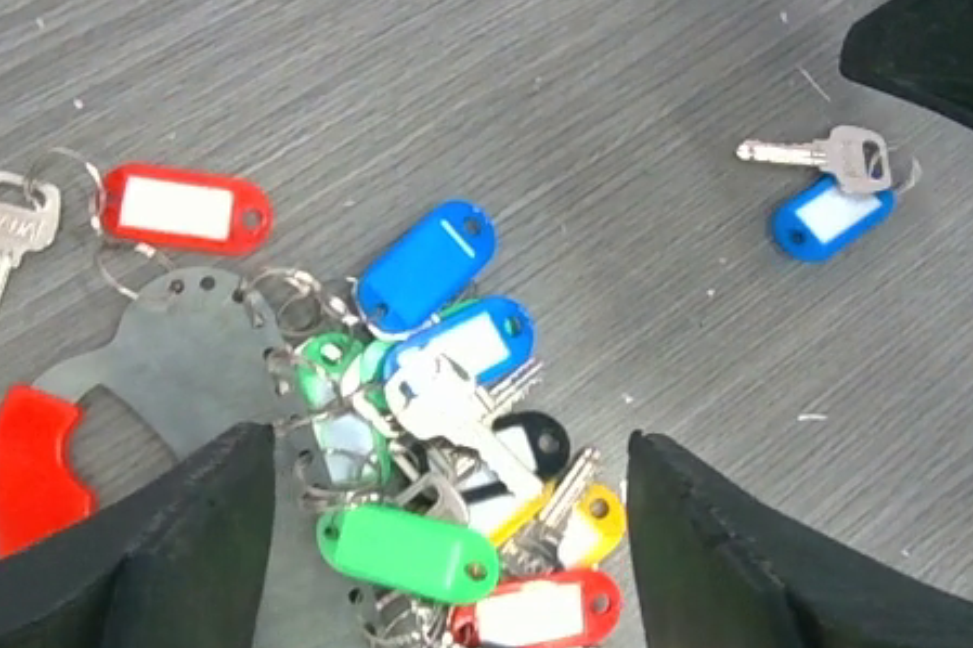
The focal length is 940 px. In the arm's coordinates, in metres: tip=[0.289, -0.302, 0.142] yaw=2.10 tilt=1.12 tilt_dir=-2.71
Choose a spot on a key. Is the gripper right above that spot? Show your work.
Key: pixel (850, 154)
Going straight down, the gripper lands at: (373, 496)
Gap right in the picture ~ 0.156 m
Gap up in the picture ~ 0.115 m
Picture right, in the arm's axes = (cos(yaw), sin(yaw)) = (cos(2.10), sin(2.10)) = (-0.505, 0.863)
Picture up, in the arm's axes = (-sin(yaw), cos(yaw)) = (-0.863, -0.505)
Move = gap right * picture right + gap up * picture up = 0.156 * (-0.505, 0.863) + 0.115 * (-0.863, -0.505) = (-0.178, 0.077) m
Goal = tip + move = (0.289, -0.302) + (-0.178, 0.077) = (0.111, -0.225) m
Length of the move = sqrt((-0.178)**2 + 0.077**2) = 0.194 m
Lined up (within 0.02 m)? 0.194 >= 0.02, so no
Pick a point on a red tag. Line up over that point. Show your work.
Red tag: pixel (198, 211)
Going straight down, the gripper lands at: (373, 496)
Gap right in the picture ~ -0.051 m
Gap up in the picture ~ 0.079 m
Picture right, in the arm's axes = (cos(yaw), sin(yaw)) = (cos(2.10), sin(2.10)) = (-0.505, 0.863)
Picture up, in the arm's axes = (-sin(yaw), cos(yaw)) = (-0.863, -0.505)
Move = gap right * picture right + gap up * picture up = -0.051 * (-0.505, 0.863) + 0.079 * (-0.863, -0.505) = (-0.042, -0.084) m
Goal = tip + move = (0.289, -0.302) + (-0.042, -0.084) = (0.247, -0.386) m
Length of the move = sqrt((-0.042)**2 + (-0.084)**2) = 0.094 m
Lined up before moving (within 0.02 m)? 0.094 >= 0.02, so no
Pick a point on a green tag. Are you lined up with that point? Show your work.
Green tag: pixel (391, 547)
Going straight down, the gripper lands at: (373, 496)
Gap right in the picture ~ 0.004 m
Gap up in the picture ~ -0.014 m
Picture right, in the arm's axes = (cos(yaw), sin(yaw)) = (cos(2.10), sin(2.10)) = (-0.505, 0.863)
Picture up, in the arm's axes = (-sin(yaw), cos(yaw)) = (-0.863, -0.505)
Move = gap right * picture right + gap up * picture up = 0.004 * (-0.505, 0.863) + (-0.014) * (-0.863, -0.505) = (0.010, 0.011) m
Goal = tip + move = (0.289, -0.302) + (0.010, 0.011) = (0.299, -0.291) m
Length of the move = sqrt(0.010**2 + 0.011**2) = 0.015 m
Lined up (within 0.02 m)? 0.015 < 0.02, so yes
